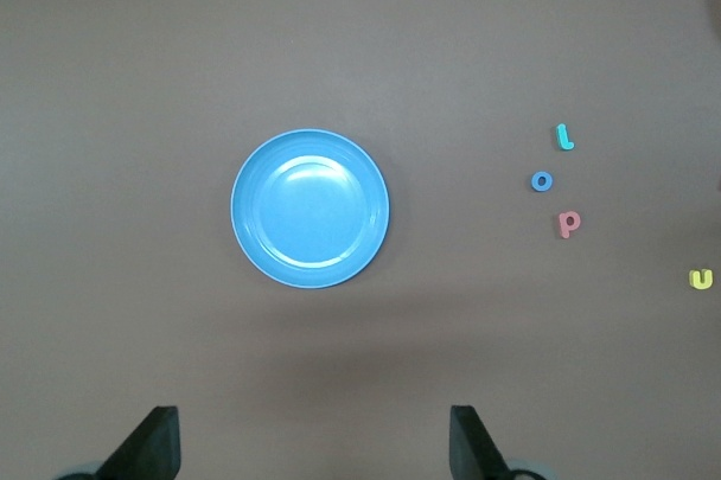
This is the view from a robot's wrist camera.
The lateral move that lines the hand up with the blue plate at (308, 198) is 3.7 centimeters left.
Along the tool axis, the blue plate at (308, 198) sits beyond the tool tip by 42.9 centimeters.
